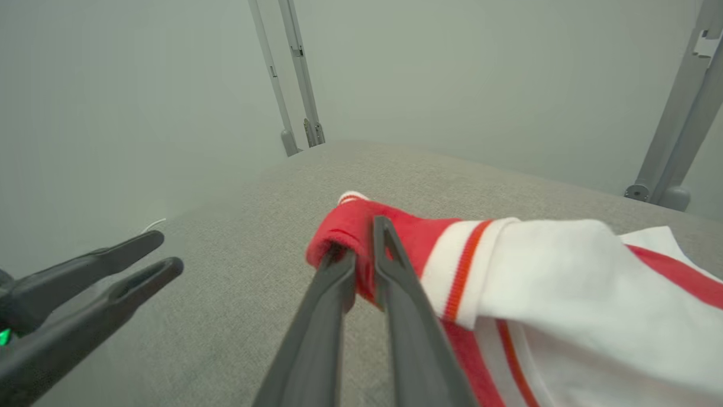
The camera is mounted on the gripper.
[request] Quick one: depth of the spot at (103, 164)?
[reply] 70.2 centimetres
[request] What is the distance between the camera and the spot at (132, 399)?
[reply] 23.2 centimetres
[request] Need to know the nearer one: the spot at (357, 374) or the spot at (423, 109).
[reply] The spot at (357, 374)
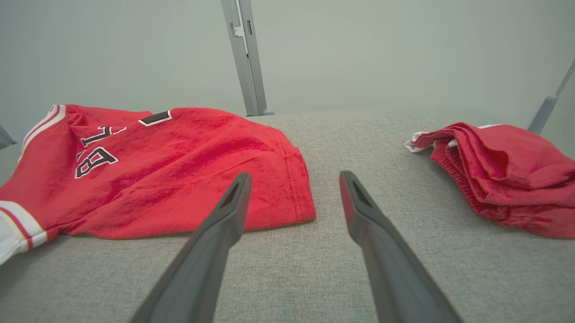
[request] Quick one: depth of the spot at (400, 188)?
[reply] 22.7 centimetres
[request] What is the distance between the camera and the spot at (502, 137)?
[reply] 20.3 centimetres
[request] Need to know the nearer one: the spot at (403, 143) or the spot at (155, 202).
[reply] The spot at (155, 202)
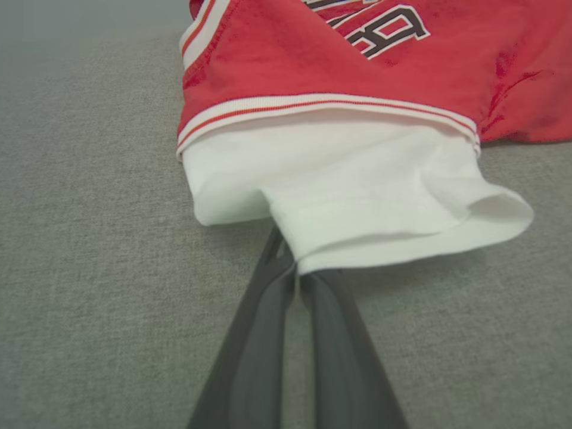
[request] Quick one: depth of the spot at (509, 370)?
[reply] 10.6 centimetres
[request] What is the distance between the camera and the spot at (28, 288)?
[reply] 12.3 centimetres
